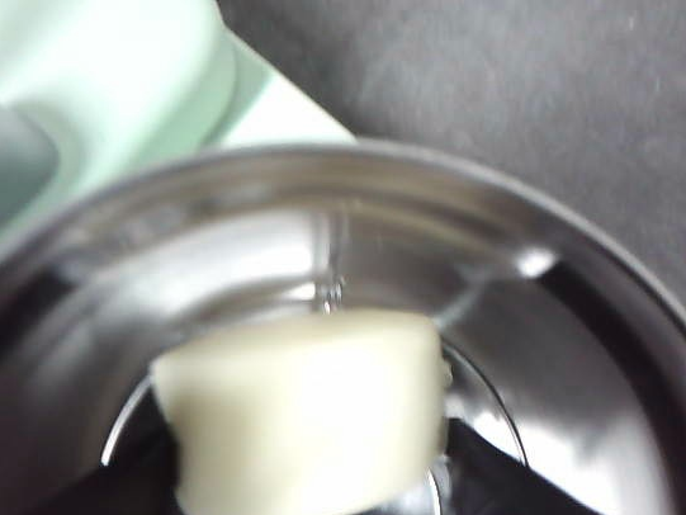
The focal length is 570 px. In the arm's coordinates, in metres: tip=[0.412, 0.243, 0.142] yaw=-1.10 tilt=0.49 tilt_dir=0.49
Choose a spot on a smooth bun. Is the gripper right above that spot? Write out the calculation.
Smooth bun: pixel (303, 419)
Where the gripper would land: (316, 439)
Gap right in the picture ≈ -0.003 m
Gap up in the picture ≈ 0.006 m
Picture right, in the arm's axes = (cos(yaw), sin(yaw)) = (cos(-1.10), sin(-1.10)) = (0.454, -0.891)
Picture up, in the arm's axes = (-sin(yaw), cos(yaw)) = (0.891, 0.454)
Move = gap right × picture right + gap up × picture up = -0.003 × (0.454, -0.891) + 0.006 × (0.891, 0.454) = (0.004, 0.005) m
New position = tip + move = (0.412, 0.243) + (0.004, 0.005) = (0.416, 0.248) m
Length of the move = √(0.004² + 0.005²) = 0.006 m
Lined up (within 0.02 m)? 0.006 < 0.02, so yes
